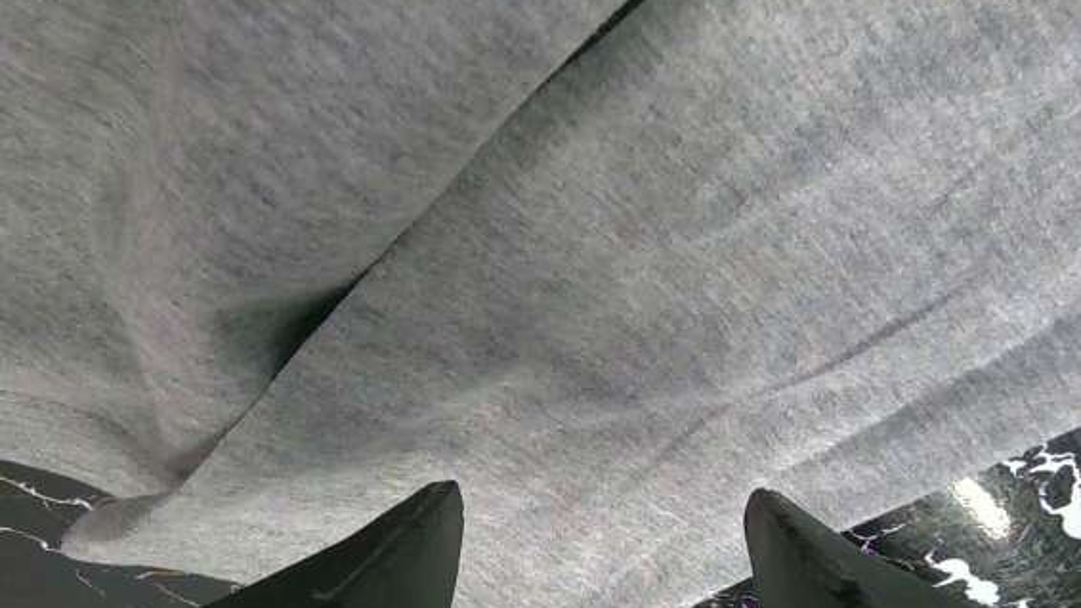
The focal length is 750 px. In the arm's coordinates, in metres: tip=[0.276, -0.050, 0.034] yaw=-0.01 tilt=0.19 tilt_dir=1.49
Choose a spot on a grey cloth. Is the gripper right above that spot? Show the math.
Grey cloth: at (860, 220)
Where the gripper would land: (604, 434)
Offset right in the picture ≈ 0.046 m
Offset up in the picture ≈ 0.051 m
Picture right, in the arm's axes = (cos(yaw), sin(yaw)) = (cos(-0.01), sin(-0.01)) = (1.000, -0.010)
Picture up, in the arm's axes = (-sin(yaw), cos(yaw)) = (0.010, 1.000)
Move = offset right × picture right + offset up × picture up = 0.046 × (1.000, -0.010) + 0.051 × (0.010, 1.000) = (0.047, 0.051) m
Target = tip + move = (0.276, -0.050) + (0.047, 0.051) = (0.323, 0.001) m
Distance to move = √(0.047² + 0.051²) = 0.069 m
Lined up (within 0.02 m)? 0.069 ≥ 0.02, so no
